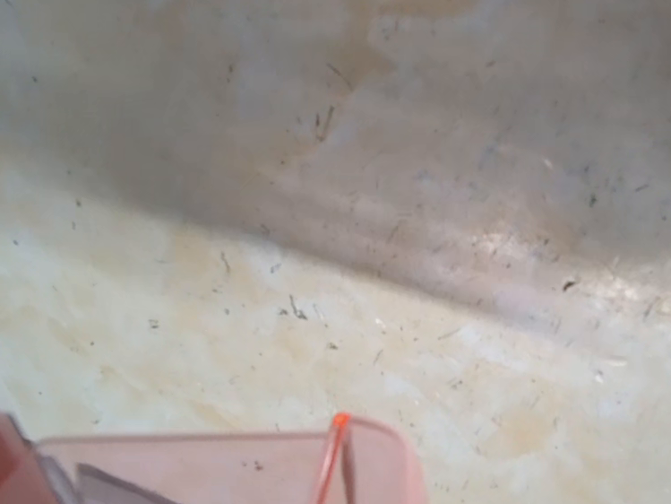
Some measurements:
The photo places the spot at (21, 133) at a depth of 7 in.
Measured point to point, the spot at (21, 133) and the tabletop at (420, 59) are 5 in apart.
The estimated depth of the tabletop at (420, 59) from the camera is 5 in.
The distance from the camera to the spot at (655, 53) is 4 in.
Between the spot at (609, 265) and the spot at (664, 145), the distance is 1 in.
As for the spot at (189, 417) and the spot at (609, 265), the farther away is the spot at (189, 417).
